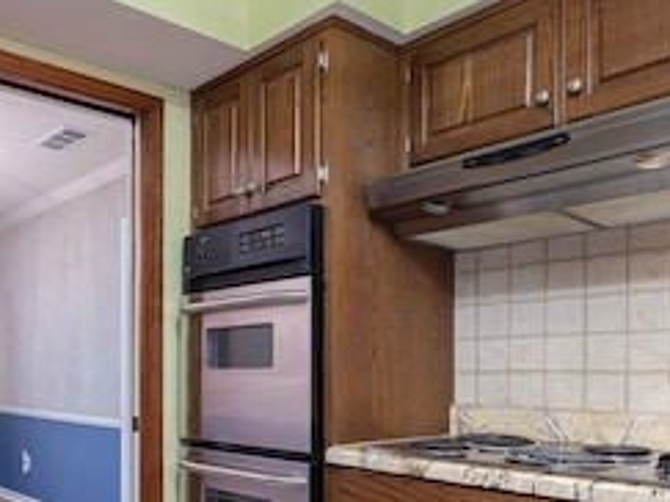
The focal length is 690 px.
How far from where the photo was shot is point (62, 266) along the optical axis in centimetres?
490

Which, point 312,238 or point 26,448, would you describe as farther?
point 26,448

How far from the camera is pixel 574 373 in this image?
219 centimetres

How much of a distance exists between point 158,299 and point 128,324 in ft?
0.63

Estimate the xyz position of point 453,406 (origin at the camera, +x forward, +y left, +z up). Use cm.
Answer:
(239, -38, -54)

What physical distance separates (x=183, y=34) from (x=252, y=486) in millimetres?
1410

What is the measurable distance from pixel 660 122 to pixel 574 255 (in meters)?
0.64

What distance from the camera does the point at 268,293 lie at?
211cm

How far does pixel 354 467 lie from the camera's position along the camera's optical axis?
6.17 feet

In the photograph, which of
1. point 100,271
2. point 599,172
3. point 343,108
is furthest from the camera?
point 100,271

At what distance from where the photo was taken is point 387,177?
2141 mm

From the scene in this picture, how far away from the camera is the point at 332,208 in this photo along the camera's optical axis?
211cm

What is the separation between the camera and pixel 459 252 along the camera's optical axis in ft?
8.19

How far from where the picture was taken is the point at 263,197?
2.28 meters

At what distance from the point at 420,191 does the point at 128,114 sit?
1101mm

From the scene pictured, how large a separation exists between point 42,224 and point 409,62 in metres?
3.73

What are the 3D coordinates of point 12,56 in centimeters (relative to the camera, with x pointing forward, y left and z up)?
(208, 99, 59)

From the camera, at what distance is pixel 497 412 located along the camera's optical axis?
2297 mm

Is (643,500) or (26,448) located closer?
(643,500)

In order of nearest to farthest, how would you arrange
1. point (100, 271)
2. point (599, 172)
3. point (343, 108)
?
point (599, 172)
point (343, 108)
point (100, 271)

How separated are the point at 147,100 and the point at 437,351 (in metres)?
1.32

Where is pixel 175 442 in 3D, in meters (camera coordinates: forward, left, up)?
(2.35, 0.58, -0.69)
